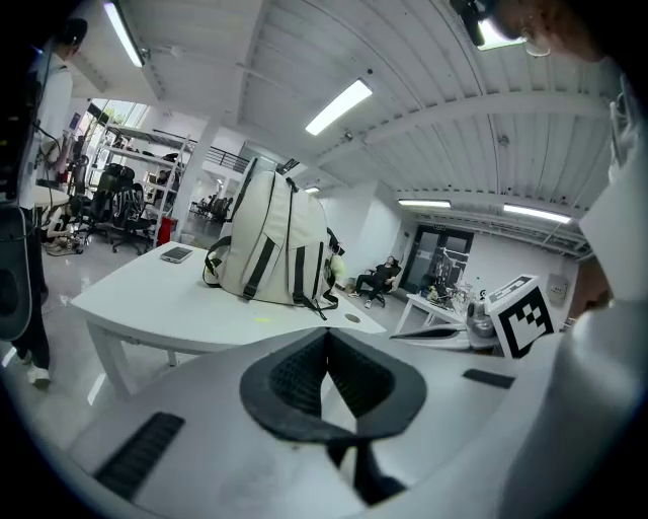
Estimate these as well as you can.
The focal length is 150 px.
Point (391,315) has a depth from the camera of 9.8 ft.
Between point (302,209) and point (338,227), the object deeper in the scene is point (338,227).
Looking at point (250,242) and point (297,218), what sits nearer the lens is point (250,242).
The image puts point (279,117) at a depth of 7.1 ft.
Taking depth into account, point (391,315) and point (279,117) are 14.7 ft apart.
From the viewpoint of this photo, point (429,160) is 7.0 ft away.
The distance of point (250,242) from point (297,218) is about 0.5 ft.
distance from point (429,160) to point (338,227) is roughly 8.6 ft
